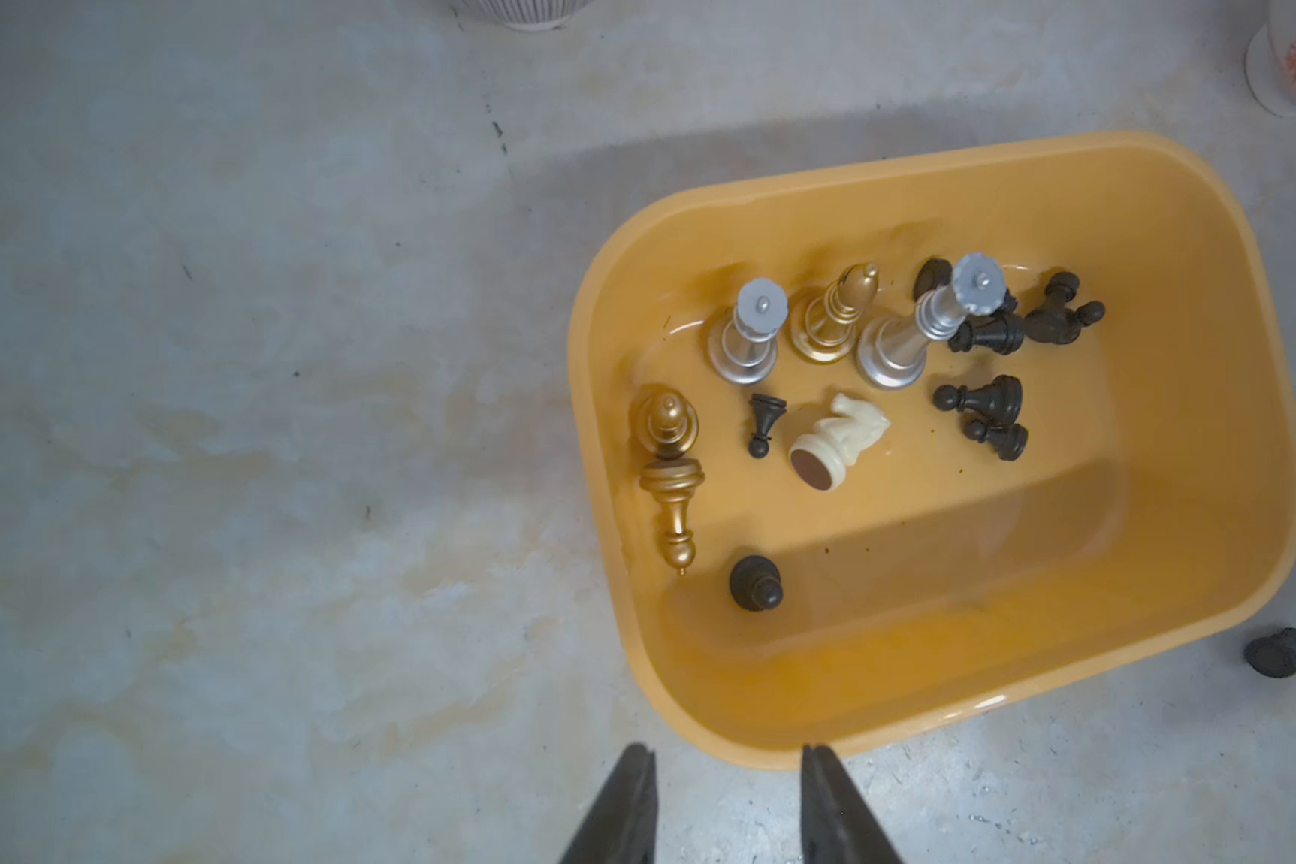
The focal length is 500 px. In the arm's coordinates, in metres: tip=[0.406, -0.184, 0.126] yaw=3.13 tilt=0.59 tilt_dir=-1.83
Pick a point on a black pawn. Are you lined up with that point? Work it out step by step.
Black pawn: pixel (754, 584)
Spot straight below the gripper: (679, 670)
Gap right in the image ≈ 0.031 m
Gap up in the image ≈ 0.020 m
Image right, in the arm's axes = (cos(yaw), sin(yaw)) = (cos(3.13), sin(3.13)) = (-1.000, 0.012)
Image up, in the arm's axes = (-sin(yaw), cos(yaw)) = (-0.012, -1.000)
Move = gap right × image right + gap up × image up = 0.031 × (-1.000, 0.012) + 0.020 × (-0.012, -1.000) = (-0.031, -0.020) m
Target = tip + move = (0.406, -0.184) + (-0.031, -0.020) = (0.375, -0.204) m
Length of the move = √((-0.031)² + (-0.020)²) = 0.037 m
Lined up (within 0.02 m)? 0.037 ≥ 0.02, so no
